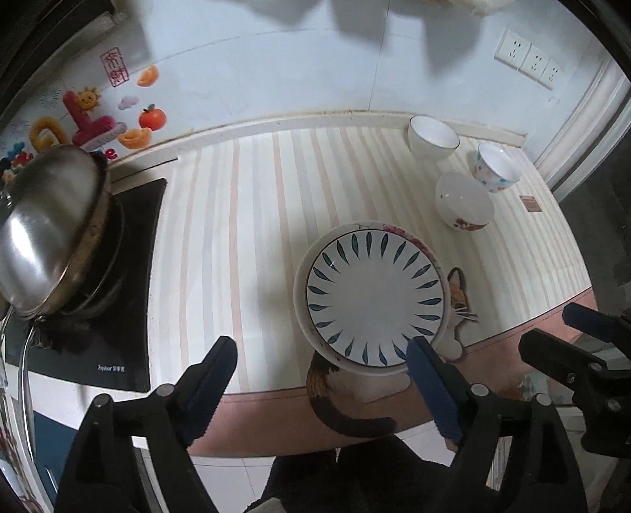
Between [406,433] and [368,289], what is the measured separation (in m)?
0.926

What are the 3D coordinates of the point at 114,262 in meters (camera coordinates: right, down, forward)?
(-0.327, 0.005, 0.311)

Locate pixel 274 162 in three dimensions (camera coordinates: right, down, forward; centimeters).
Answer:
(-7.6, -17.5, 43.7)

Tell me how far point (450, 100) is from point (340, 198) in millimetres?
372

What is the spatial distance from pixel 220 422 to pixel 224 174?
0.405 metres

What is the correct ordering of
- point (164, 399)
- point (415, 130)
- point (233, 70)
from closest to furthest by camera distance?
point (164, 399)
point (233, 70)
point (415, 130)

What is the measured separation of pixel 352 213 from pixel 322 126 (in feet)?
0.736

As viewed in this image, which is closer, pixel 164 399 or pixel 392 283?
pixel 164 399

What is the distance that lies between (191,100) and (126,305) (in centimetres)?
37.6

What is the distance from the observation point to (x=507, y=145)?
0.521 metres

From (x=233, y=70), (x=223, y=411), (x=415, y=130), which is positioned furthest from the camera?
(x=415, y=130)

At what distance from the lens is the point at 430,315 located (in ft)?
0.947

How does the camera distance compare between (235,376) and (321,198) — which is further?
(321,198)

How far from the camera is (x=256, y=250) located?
14.21 inches

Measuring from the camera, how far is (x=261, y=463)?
0.772m

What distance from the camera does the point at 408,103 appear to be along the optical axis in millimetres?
441

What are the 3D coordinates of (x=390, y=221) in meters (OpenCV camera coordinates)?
(0.119, -0.056, 0.387)

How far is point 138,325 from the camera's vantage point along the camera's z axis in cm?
30.3

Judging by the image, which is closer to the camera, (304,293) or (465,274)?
(304,293)

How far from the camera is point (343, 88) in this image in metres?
0.402

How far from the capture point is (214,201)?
0.400 metres

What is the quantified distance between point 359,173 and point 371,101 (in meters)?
0.174

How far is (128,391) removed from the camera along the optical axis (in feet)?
0.854
